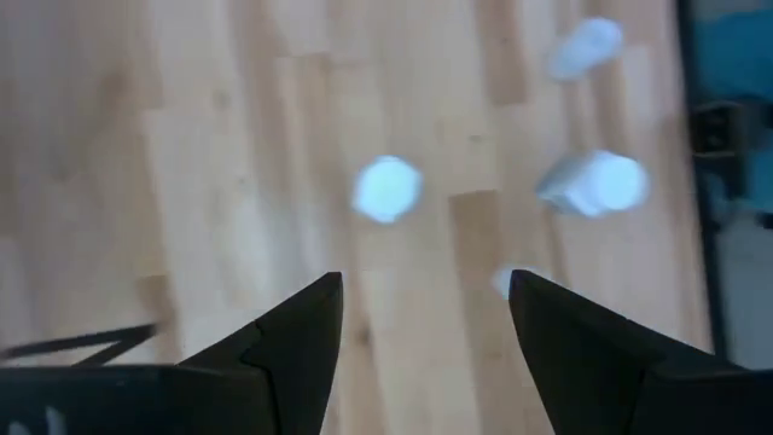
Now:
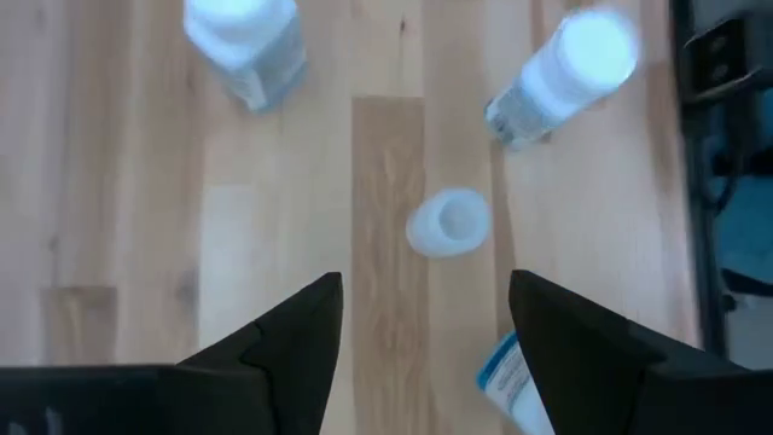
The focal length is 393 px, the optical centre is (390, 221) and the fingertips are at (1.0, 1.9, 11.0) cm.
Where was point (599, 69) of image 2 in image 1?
[616, 197]
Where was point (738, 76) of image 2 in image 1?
[730, 149]
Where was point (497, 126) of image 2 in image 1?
[549, 203]
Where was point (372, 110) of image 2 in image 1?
[461, 204]
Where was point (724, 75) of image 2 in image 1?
[719, 145]
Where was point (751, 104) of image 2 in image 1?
[741, 168]
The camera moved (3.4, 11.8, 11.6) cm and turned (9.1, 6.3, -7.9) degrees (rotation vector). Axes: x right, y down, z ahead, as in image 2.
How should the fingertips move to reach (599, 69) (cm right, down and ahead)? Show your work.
Match in image 1: (616, 197)
Lens distortion: small
Corrected for the turn = (616, 197) rotated by (-9.1, -6.3, 7.9) degrees = (560, 286)
Parallax in y = 286 - 69 = 217 px
Pixels from centre = 286 - 221 = 65 px
Depth = (focal length * move down - pixels from centre * move ahead) / parallax = (393 * 11.8 - 65 * 11.6) / 217 = (4637.4 - 754) / 217 = 3883.4 / 217 = 17.9 cm
Right of the camera ≈ 9.7 cm
Down from the camera ≈ -7.0 cm
From the fingertips = (right, down, depth) - fingertips = (9.7, -7.0, 17.9) - (1.0, 1.9, 11.0) = (8.7, -8.9, 6.9) cm
Would closing now pinch that exact spot? no
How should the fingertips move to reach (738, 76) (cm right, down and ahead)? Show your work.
Match in image 1: (730, 149)
Lens distortion: small
Corrected for the turn = (730, 149) rotated by (-9.1, -6.3, 7.9) degrees = (661, 256)
Parallax in y = 256 - 76 = 180 px
Pixels from centre = 256 - 221 = 35 px
Depth = (focal length * move down - pixels from centre * move ahead) / parallax = (393 * 11.8 - 35 * 11.6) / 180 = (4637.4 - 406) / 180 = 4231.4 / 180 = 23.5 cm
Right of the camera ≈ 21.1 cm
Down from the camera ≈ -8.8 cm
From the fingertips = (right, down, depth) - fingertips = (21.1, -8.8, 23.5) - (1.0, 1.9, 11.0) = (20.1, -10.7, 12.5) cm
Would closing now pinch that exact spot? no
